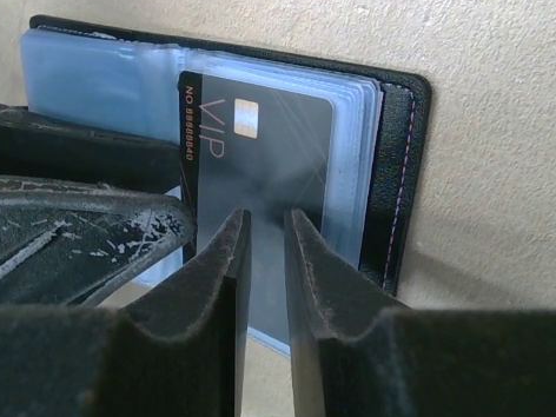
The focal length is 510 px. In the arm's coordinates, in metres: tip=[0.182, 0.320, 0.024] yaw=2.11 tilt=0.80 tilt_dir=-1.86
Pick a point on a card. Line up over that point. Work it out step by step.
Card: pixel (271, 137)
Going straight down, the gripper lands at: (280, 211)
Error right in the image ≈ -0.004 m
Error up in the image ≈ 0.023 m
Image right, in the arm's axes = (cos(yaw), sin(yaw)) = (cos(2.11), sin(2.11)) = (-0.513, 0.858)
Image up, in the arm's axes = (-sin(yaw), cos(yaw)) = (-0.858, -0.513)
Move = error right × image right + error up × image up = -0.004 × (-0.513, 0.858) + 0.023 × (-0.858, -0.513) = (-0.018, -0.015) m
Goal = tip + move = (0.182, 0.320) + (-0.018, -0.015) = (0.164, 0.305) m
Length of the move = √((-0.018)² + (-0.015)²) = 0.023 m
Lined up already (within 0.02 m)? 0.023 ≥ 0.02, so no
